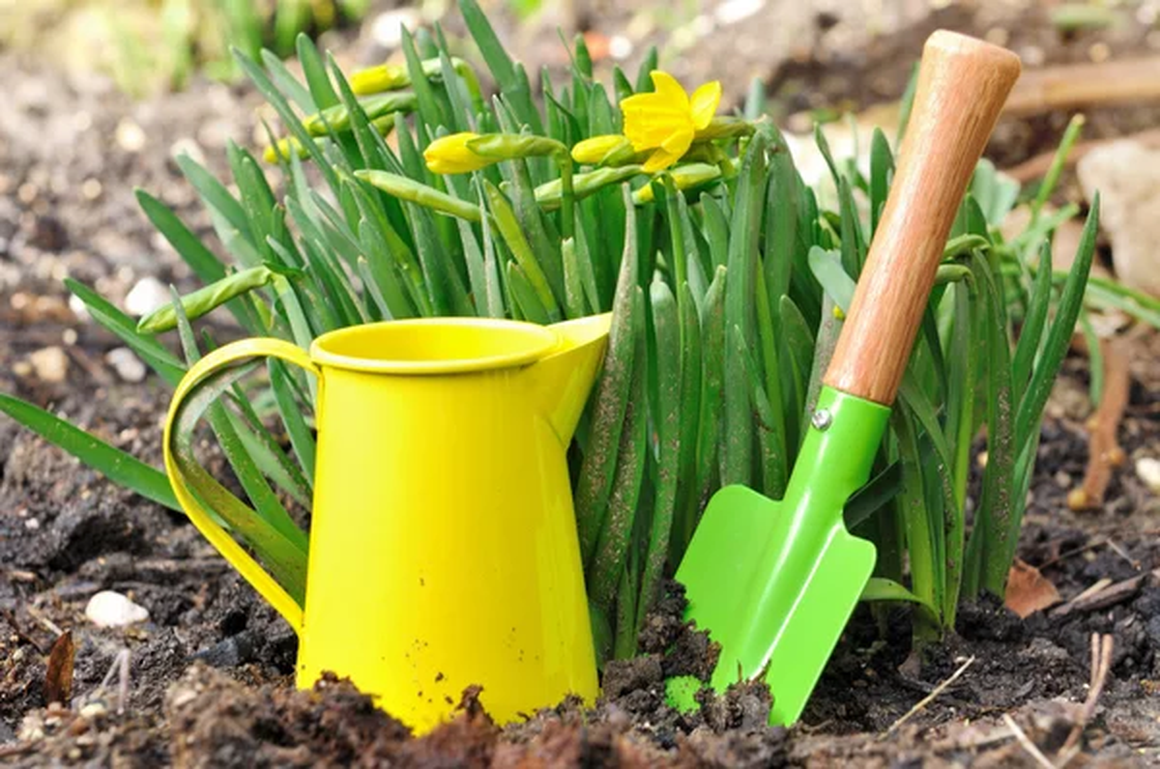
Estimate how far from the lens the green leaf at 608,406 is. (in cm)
The depth is 74.3 centimeters.
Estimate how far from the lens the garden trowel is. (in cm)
The depth is 74.1 centimeters.
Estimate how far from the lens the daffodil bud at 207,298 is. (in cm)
The depth is 75.3 centimeters.
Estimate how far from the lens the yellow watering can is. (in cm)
The depth is 70.4 centimeters.
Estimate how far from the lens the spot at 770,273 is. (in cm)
The depth is 76.8 centimeters.
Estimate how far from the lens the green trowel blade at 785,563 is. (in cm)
The depth is 74.3 centimeters.
